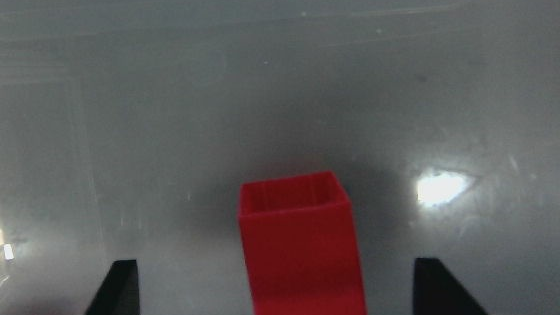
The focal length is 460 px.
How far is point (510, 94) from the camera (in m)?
0.158
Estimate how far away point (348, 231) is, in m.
0.123
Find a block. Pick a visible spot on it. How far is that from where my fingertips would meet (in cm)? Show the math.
Where the fingertips would meet: at (278, 265), depth ≈ 16.0 cm
Block: at (299, 258), depth ≈ 12.4 cm
Forward = object depth − fingertip depth = 12.4 − 16.0 = -3.6 cm
Right of the fingertips ≈ 0.3 cm
Down from the fingertips ≈ -1.5 cm
Total distance = √(forward² + right² + down²) = √((-3.6)² + 0.3² + (-1.5)²) = 3.9 cm
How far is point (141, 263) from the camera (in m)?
0.165
